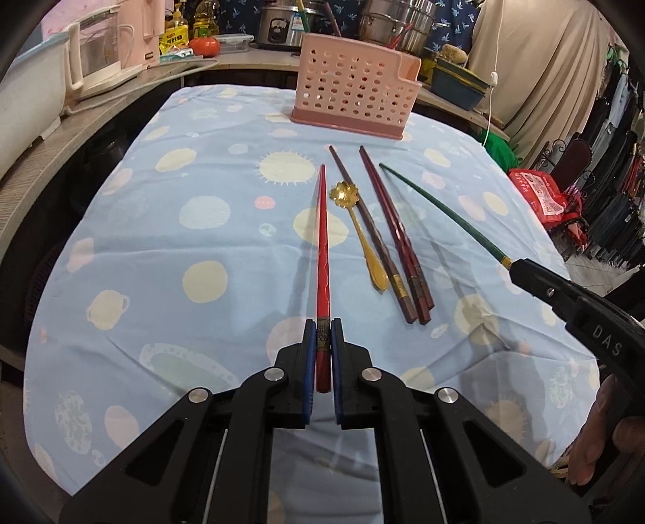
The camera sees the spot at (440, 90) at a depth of 63.8 cm.
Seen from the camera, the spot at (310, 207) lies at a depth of 22.7 cm.
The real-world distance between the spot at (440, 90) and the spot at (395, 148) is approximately 60.4 cm.
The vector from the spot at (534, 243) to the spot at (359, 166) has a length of 29.8 cm.
